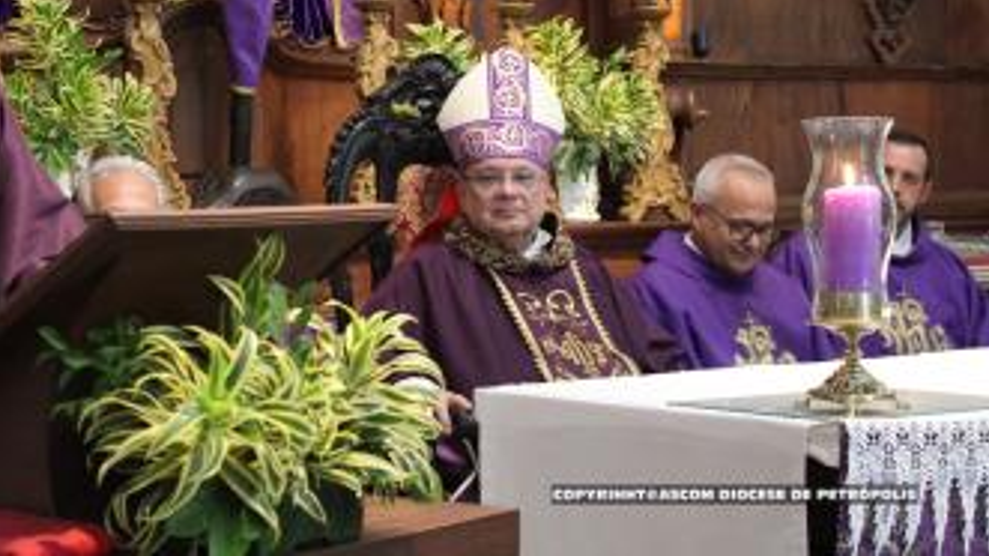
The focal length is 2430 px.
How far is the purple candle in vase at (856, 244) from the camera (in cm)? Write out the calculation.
Endpoints: (853, 184), (852, 292)
Actual size ≈ 17.3 cm
Size in the image = √((853 − 852)² + (292 − 184)²) = 108 px
Distance = focal length × actual size ÷ size in the image = 2430 × 17.3 ÷ 108 = 389.2 cm
